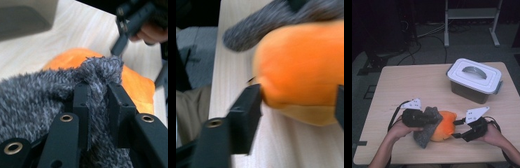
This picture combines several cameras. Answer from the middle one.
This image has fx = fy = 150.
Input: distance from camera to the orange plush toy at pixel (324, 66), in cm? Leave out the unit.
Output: 10.3
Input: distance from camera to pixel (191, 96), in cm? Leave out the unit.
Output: 34.3
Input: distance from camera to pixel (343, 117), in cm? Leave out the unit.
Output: 8.2
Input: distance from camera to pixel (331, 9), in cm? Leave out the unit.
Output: 9.4
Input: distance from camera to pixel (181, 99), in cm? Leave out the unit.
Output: 33.2
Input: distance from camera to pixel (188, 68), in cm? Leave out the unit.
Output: 129.5
